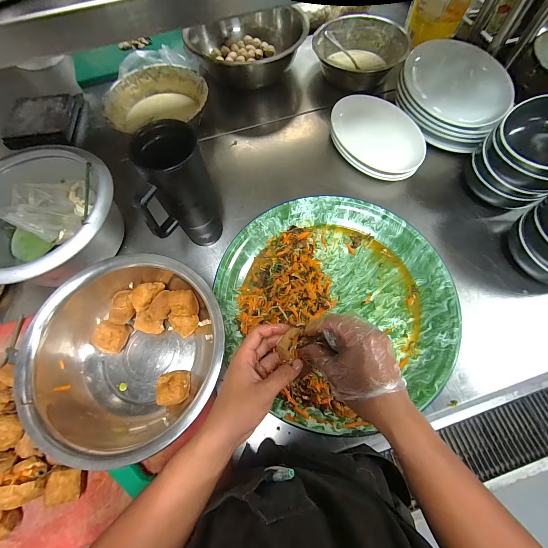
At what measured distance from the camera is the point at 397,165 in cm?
62.4

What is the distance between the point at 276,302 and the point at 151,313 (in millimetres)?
221

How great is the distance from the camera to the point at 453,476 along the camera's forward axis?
0.256 meters

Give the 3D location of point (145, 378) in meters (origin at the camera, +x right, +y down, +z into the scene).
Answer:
(-0.225, 0.183, 0.465)

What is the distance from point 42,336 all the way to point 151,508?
12.08 inches

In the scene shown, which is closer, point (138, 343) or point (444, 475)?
point (444, 475)

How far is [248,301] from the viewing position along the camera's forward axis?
0.521 m

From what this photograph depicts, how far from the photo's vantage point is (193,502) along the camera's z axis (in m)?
0.283

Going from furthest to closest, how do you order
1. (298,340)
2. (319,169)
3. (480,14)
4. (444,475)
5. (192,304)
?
(480,14) → (319,169) → (192,304) → (298,340) → (444,475)

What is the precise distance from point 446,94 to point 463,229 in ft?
1.677

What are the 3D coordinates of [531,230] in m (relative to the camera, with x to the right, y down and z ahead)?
(0.483, -0.082, 0.505)

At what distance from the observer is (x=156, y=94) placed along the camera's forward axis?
0.738 m

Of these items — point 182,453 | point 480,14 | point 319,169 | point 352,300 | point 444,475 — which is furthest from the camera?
point 480,14

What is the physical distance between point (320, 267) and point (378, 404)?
31.7 cm

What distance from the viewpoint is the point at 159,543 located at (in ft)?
0.884

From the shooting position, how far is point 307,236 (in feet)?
1.876

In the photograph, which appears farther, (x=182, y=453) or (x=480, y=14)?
(x=480, y=14)

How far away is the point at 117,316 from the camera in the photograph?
0.456 meters

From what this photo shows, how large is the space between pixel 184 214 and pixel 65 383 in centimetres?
34.1

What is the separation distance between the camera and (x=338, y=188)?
65.2 centimetres

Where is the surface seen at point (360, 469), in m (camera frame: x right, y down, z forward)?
(0.130, 0.296, 0.407)

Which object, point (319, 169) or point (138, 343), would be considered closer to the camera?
point (138, 343)

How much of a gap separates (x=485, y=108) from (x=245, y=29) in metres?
0.730
